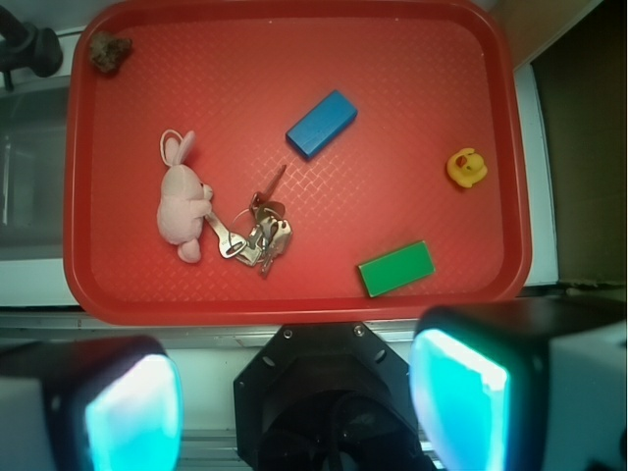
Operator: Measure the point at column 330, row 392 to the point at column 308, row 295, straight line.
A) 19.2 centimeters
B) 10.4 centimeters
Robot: B
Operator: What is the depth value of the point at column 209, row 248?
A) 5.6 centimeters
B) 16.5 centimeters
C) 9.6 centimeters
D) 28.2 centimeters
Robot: D
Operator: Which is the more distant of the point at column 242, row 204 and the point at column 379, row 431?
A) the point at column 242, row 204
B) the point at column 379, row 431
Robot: A
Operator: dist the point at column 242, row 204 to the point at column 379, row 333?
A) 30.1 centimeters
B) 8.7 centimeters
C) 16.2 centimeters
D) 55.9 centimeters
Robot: C
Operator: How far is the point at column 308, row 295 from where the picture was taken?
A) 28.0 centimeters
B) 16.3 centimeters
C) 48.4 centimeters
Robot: A
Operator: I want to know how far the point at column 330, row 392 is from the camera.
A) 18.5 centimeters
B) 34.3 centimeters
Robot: A
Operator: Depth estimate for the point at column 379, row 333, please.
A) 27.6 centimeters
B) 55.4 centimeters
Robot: A
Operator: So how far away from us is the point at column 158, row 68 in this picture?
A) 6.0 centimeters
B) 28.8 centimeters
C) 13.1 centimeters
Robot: B
